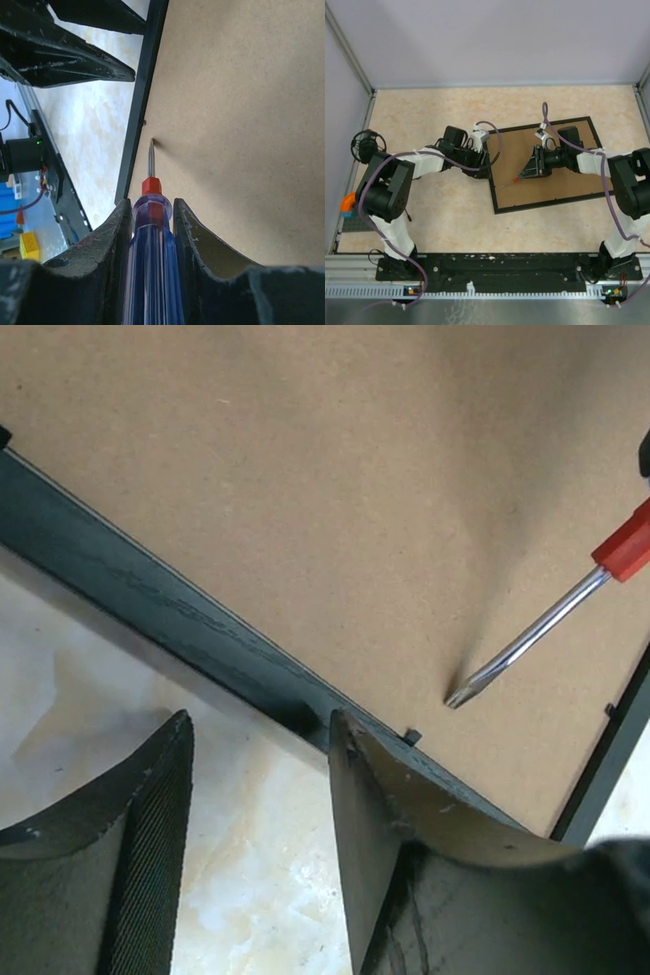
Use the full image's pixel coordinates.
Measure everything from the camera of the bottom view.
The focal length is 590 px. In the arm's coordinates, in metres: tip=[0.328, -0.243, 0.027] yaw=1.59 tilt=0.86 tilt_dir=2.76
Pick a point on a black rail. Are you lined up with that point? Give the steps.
Black rail: at (85, 556)
Spot straight below the gripper: (245, 718)
Offset right in the picture ≈ -0.041 m
Offset up in the picture ≈ 0.041 m
Picture right, in the arm's axes = (cos(yaw), sin(yaw)) = (cos(1.59), sin(1.59)) = (-0.019, 1.000)
Picture up, in the arm's axes = (-sin(yaw), cos(yaw)) = (-1.000, -0.019)
Move = offset right · picture right + offset up · picture up = -0.041 · (-0.019, 1.000) + 0.041 · (-1.000, -0.019) = (-0.040, -0.042) m
Target = tip + move = (0.328, -0.243) + (-0.040, -0.042) = (0.288, -0.285) m
Distance to move = √((-0.040)² + (-0.042)²) = 0.058 m
Lined up (within 0.02 m)? 0.058 ≥ 0.02, so no
